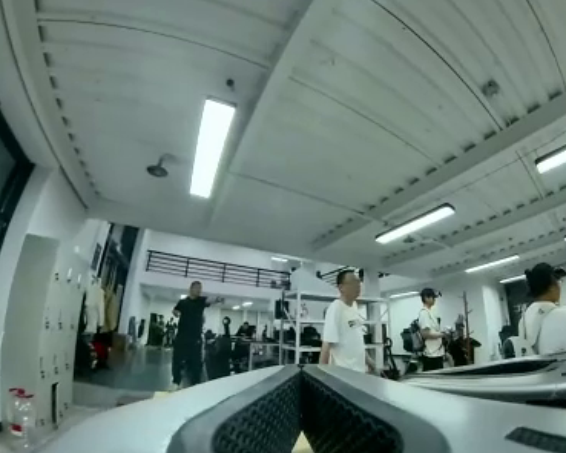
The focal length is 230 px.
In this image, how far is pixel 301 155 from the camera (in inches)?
87.06

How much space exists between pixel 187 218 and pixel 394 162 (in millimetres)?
2868

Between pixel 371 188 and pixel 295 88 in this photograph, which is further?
pixel 371 188

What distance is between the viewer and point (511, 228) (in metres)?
3.008

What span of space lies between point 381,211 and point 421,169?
2.543 ft

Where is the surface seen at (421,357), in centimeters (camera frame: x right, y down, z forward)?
(175.0, 163.3, 237.5)

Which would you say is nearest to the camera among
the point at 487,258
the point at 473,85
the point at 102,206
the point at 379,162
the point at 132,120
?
the point at 473,85

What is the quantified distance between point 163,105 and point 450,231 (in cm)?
425.4

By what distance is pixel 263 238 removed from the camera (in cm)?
379.4

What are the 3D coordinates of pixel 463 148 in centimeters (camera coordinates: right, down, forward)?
(169.5, -78.9, 182.0)

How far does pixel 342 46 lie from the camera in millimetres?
1261

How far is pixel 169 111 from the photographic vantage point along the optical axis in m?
1.745

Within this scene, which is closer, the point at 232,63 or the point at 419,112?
the point at 232,63

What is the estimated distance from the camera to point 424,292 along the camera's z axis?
2.673m

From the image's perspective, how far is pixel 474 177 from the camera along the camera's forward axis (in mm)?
2131

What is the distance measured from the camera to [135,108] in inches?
66.42

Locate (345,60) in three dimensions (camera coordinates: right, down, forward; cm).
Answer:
(39.3, -109.7, 134.3)

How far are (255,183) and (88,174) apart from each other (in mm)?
2124

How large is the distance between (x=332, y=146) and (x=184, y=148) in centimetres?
138.9

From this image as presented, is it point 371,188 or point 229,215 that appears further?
point 229,215

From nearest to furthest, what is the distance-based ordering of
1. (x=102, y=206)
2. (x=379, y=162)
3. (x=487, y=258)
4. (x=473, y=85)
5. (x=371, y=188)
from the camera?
1. (x=473, y=85)
2. (x=379, y=162)
3. (x=371, y=188)
4. (x=102, y=206)
5. (x=487, y=258)

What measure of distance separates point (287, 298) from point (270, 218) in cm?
135.7

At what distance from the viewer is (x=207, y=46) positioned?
1.285 m
